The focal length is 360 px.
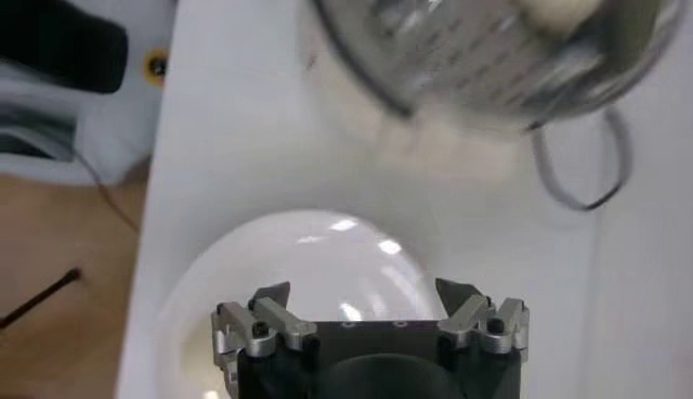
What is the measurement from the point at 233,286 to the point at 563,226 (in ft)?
1.468

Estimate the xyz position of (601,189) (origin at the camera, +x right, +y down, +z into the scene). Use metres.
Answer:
(0.367, -0.025, 0.514)

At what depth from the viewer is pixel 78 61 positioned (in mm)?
754

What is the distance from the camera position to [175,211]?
38.8 cm

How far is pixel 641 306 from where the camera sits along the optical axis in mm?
528

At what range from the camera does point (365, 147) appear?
43.7cm

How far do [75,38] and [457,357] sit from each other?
948mm

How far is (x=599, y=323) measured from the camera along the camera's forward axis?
51.1cm

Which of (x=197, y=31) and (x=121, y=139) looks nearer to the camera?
(x=197, y=31)

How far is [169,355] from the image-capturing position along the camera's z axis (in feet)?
1.202

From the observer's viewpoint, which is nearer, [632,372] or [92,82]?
[632,372]

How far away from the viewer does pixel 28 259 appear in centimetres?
100.9

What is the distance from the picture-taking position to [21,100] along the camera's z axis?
0.806 m

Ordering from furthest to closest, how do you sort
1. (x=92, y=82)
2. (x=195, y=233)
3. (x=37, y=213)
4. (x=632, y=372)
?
(x=37, y=213) > (x=92, y=82) > (x=632, y=372) > (x=195, y=233)

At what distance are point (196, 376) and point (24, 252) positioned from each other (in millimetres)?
986

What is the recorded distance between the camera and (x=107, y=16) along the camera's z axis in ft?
2.641

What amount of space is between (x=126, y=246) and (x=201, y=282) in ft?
2.819

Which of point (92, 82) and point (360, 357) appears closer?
point (360, 357)

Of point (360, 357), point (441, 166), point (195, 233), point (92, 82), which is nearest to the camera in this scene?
point (360, 357)

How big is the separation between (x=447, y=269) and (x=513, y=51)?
262 millimetres

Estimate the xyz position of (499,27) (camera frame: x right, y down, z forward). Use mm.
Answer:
(134, -159, 316)

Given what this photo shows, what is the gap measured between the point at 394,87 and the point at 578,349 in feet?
1.562

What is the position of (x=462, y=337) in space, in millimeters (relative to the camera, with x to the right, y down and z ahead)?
(49, 56, 153)
